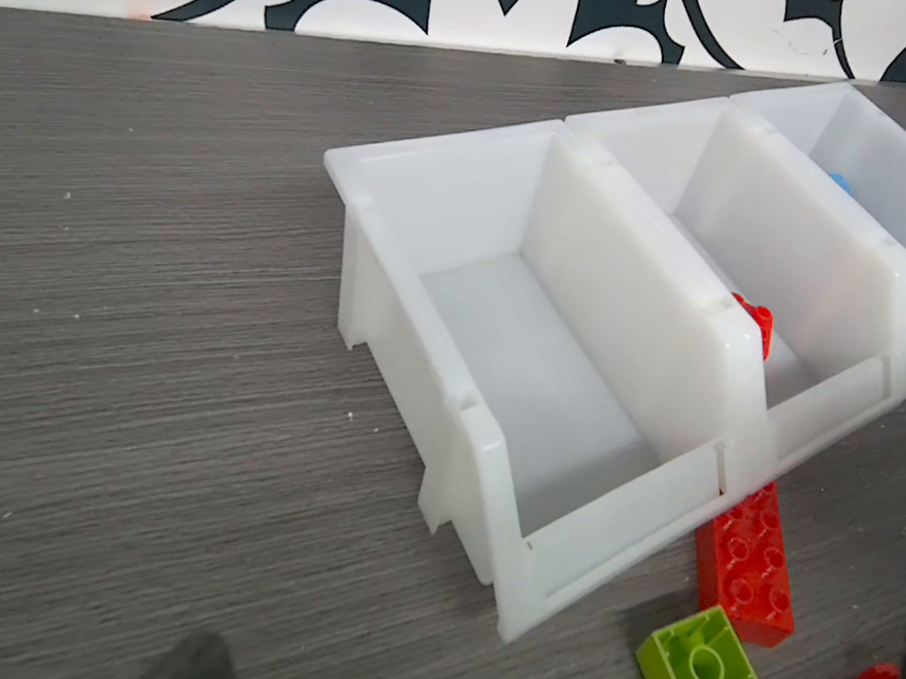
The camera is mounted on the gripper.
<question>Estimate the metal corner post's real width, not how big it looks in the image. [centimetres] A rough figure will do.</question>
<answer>Can't see any metal corner post</answer>
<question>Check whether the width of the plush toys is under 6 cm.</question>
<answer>Can't see any plush toys</answer>
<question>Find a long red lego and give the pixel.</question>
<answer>[749, 563]</answer>
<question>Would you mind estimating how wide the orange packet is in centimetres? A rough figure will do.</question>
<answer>Not in this picture</answer>
